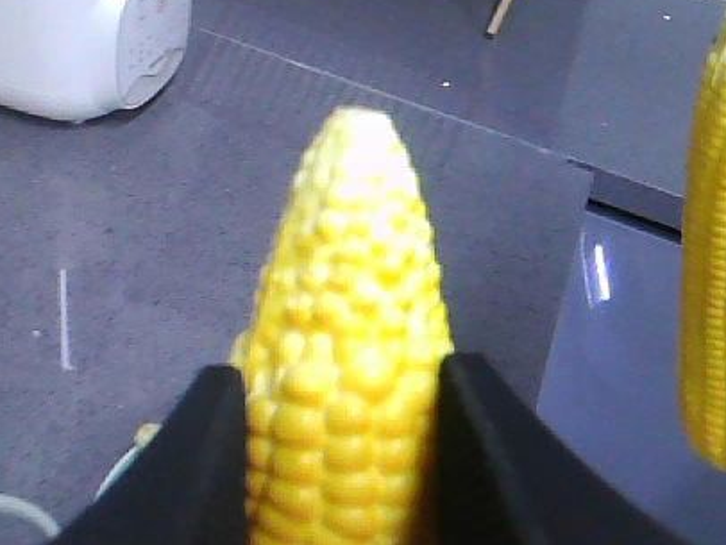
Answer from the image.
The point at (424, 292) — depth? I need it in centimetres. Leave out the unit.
11.8

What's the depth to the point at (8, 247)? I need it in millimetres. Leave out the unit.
636

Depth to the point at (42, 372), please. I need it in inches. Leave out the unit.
22.2

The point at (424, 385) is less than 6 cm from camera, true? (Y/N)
N

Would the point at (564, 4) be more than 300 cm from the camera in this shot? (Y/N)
N

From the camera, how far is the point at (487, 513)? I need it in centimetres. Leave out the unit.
9.4

